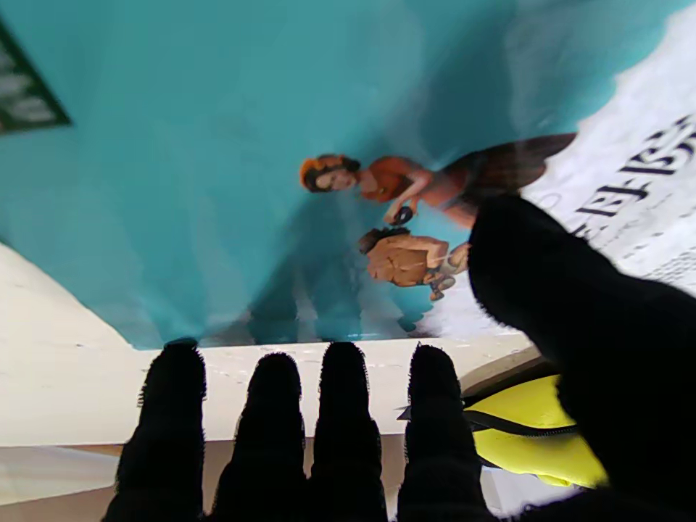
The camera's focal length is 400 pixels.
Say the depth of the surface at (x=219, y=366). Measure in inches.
8.1in
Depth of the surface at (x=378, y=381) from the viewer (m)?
0.268m
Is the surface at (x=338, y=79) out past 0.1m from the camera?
nope
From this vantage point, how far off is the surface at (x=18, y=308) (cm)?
13.3cm
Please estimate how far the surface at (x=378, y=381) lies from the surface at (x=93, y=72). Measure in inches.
9.5in
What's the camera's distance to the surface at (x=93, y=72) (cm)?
6.4cm
